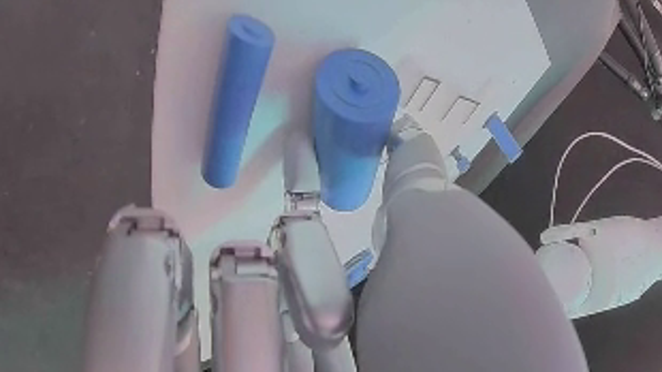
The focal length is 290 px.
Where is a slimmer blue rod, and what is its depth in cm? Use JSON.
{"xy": [235, 95], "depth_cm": 7.6}
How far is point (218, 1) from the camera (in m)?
0.065
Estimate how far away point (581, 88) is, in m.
0.567
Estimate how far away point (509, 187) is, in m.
0.722
